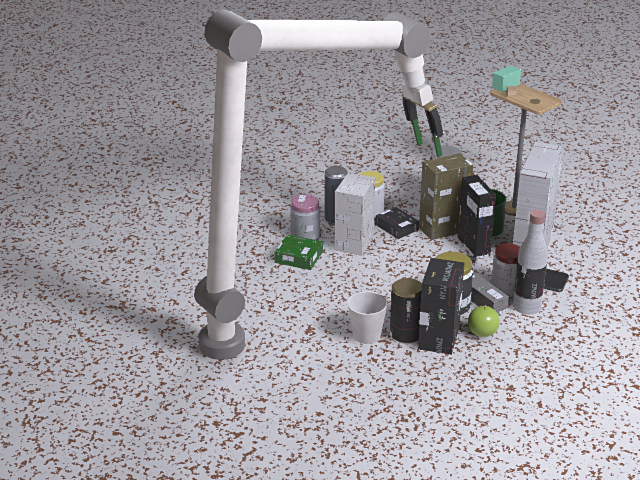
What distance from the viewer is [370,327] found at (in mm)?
2322

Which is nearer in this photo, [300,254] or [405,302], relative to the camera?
[405,302]

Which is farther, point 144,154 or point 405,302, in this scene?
point 144,154

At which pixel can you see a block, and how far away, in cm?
[506, 78], 263.5 cm

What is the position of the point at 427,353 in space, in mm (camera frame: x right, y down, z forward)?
(216, 228, 2326)

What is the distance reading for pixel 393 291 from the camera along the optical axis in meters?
2.30

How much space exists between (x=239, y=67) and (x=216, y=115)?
0.10 metres

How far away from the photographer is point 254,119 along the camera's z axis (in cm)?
319.9

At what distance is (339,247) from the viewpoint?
2.63m

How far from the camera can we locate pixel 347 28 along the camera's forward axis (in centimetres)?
216.8

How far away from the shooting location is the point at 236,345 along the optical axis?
2.30 m

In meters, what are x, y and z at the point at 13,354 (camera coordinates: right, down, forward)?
(-0.615, 0.230, 2.325)

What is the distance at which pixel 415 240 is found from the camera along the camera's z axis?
267.9cm

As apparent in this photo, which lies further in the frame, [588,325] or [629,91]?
[629,91]

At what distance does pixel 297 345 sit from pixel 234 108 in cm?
54.3

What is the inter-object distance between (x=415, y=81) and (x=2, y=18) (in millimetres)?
1967

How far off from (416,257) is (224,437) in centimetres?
71.2

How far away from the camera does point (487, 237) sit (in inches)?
102.01

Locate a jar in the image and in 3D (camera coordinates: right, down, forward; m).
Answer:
[305, 216], at (-0.033, -0.053, 2.627)
